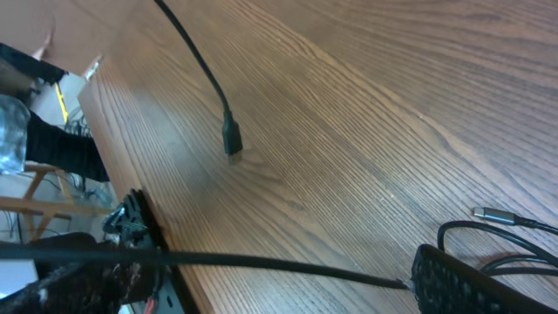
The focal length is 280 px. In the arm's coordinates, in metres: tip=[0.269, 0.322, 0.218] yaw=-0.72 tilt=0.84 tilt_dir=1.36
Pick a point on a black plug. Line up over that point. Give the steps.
Black plug: at (231, 129)
Going straight down, the gripper lands at: (382, 244)
Offset right in the picture ~ -0.201 m
Offset up in the picture ~ 0.161 m
Picture right, in the arm's axes = (cos(yaw), sin(yaw)) = (cos(-0.72), sin(-0.72)) = (0.752, -0.659)
Picture up, in the arm's axes = (-sin(yaw), cos(yaw)) = (0.659, 0.752)
Move = offset right * picture right + offset up * picture up = -0.201 * (0.752, -0.659) + 0.161 * (0.659, 0.752) = (-0.045, 0.254) m
New position = tip + move = (0.269, 0.322) + (-0.045, 0.254) = (0.224, 0.576) m
Length of the move = sqrt((-0.045)**2 + 0.254**2) = 0.258 m
Lined up already (within 0.02 m)? 0.258 >= 0.02, so no
